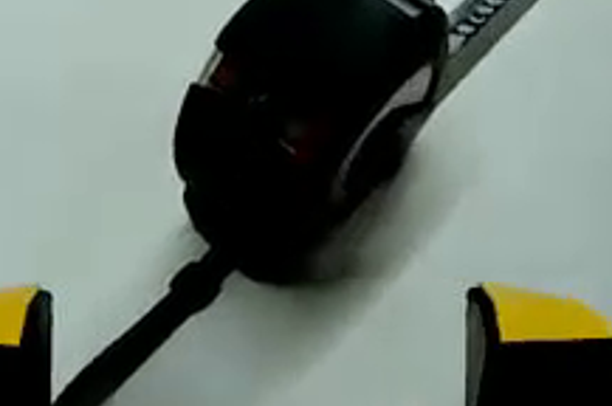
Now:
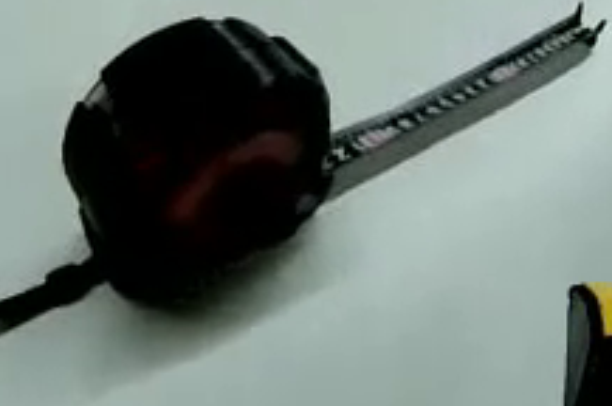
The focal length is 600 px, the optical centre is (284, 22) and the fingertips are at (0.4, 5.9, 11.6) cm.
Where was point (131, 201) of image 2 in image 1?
[279, 181]
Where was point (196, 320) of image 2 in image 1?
[331, 291]
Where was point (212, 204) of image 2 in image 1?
[358, 162]
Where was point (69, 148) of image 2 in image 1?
[181, 131]
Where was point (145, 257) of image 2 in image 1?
[282, 236]
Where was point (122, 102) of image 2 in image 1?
[245, 71]
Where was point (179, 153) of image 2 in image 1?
[334, 116]
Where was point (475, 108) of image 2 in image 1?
[519, 2]
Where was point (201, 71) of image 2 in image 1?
[337, 19]
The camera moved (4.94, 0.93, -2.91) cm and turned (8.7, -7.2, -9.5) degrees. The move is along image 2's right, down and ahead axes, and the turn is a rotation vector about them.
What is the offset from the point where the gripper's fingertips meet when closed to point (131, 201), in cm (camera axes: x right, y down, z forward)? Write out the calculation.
Match in image 1: (279, 181)
Lens distortion: large, but it has little effect on this depth
Corrected for the turn = (279, 181) rotated by (-8.7, 7.2, 9.5) degrees = (321, 287)
Parallax in x = 321 - 131 = 190 px
Pixels from centre = 321 - 284 = 37 px
Depth = (focal length · move right - pixels from centre · move ahead) / parallax = (600 · 4.94 - 37 · (-2.91)) / 190 = (2964 - (-107.67)) / 190 = 3071.67 / 190 = 16.2 cm
Right of the camera ≈ -4.4 cm
Down from the camera ≈ 5.1 cm
From the fingertips = (right, down, depth) - fingertips = (-4.4, 5.1, 16.2) - (0.4, 5.9, 11.6) = (-4.8, -0.8, 4.6) cm
If I closed now, would that point be between the fingertips? no
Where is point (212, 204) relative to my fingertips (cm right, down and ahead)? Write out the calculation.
Match in image 1: (358, 162)
Lens distortion: small
Corrected for the turn = (358, 162) rotated by (-8.7, 7.2, 9.5) degrees = (408, 284)
Parallax in x = 408 - 212 = 196 px
Pixels from centre = 408 - 284 = 124 px
Depth = (focal length · move right - pixels from centre · move ahead) / parallax = (600 · 4.94 - 124 · (-2.91)) / 196 = (2964 - (-360.84)) / 196 = 3324.84 / 196 = 17.0 cm
Right of the camera ≈ -2.1 cm
Down from the camera ≈ 5.3 cm
From the fingertips = (right, down, depth) - fingertips = (-2.1, 5.3, 17.0) - (0.4, 5.9, 11.6) = (-2.5, -0.6, 5.4) cm
If I closed now, would that point be between the fingertips? no
